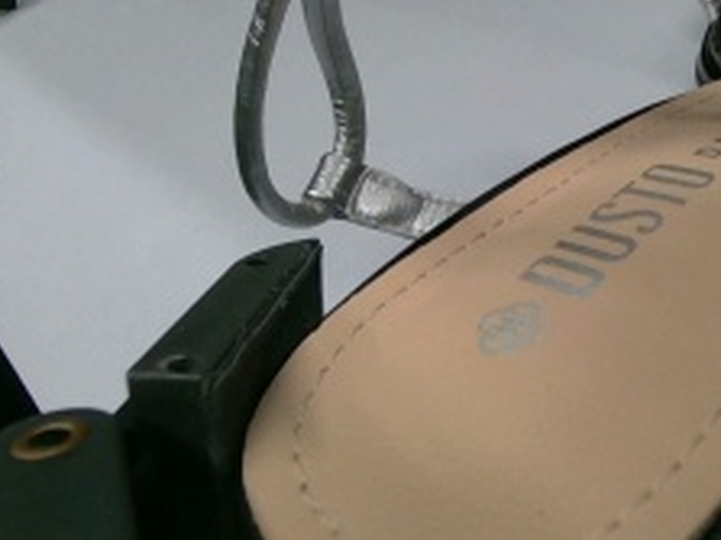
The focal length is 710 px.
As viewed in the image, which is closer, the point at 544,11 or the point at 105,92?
the point at 544,11

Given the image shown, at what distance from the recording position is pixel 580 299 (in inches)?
2.89

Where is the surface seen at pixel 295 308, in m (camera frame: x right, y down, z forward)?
(-0.007, 0.005, 0.088)

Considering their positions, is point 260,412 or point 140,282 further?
point 140,282

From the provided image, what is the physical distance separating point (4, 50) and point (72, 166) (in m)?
0.17

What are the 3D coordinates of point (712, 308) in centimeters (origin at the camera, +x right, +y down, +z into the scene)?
(3.6, 0.4, 6.7)

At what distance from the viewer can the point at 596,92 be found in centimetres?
19.1

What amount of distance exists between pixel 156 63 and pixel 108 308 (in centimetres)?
14.4

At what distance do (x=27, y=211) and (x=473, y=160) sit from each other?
0.17 meters

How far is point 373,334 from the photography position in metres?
0.08

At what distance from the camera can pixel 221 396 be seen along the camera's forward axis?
0.07 m

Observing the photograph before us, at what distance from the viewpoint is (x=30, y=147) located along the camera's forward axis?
309mm

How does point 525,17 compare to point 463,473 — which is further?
point 525,17

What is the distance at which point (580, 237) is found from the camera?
82 millimetres

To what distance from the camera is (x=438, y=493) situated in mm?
61

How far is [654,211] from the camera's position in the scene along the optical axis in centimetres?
8.2

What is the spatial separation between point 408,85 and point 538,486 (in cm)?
19.0
